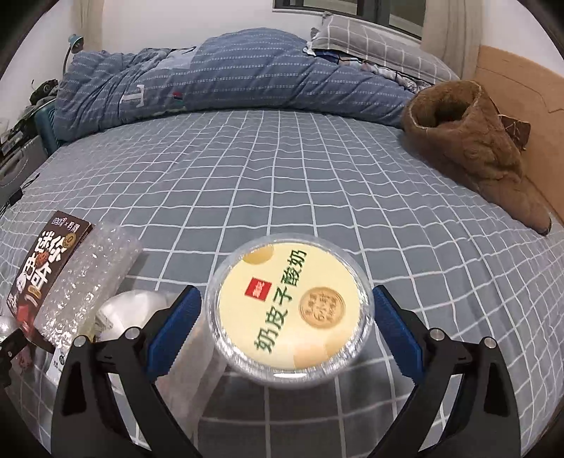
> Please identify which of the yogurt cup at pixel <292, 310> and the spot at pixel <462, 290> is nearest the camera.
the yogurt cup at pixel <292, 310>
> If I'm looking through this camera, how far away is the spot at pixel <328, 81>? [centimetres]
54.0 cm
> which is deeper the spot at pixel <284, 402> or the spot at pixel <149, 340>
the spot at pixel <284, 402>
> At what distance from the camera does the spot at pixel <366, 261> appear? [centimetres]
20.5 cm
